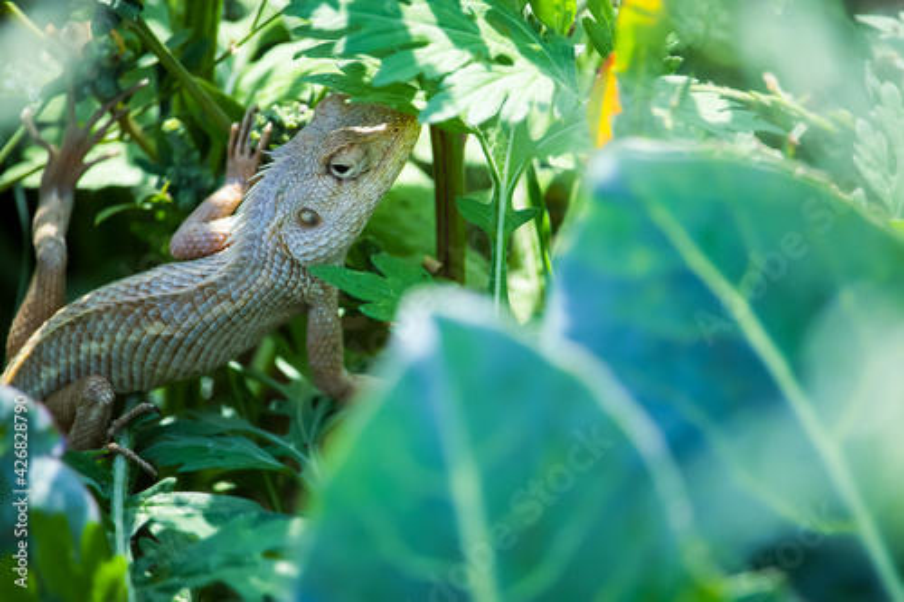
(1) Tell me if the green leaf at column 499, row 479 would slide into a 2 cm opening without touching the sides. True or false?
Solution: false
(2) How far away from the viewer does the green leaf at column 499, row 479 sit in cm? Use a full sentence.
Solution: Looking through the camera, the green leaf at column 499, row 479 is about 17 cm away.
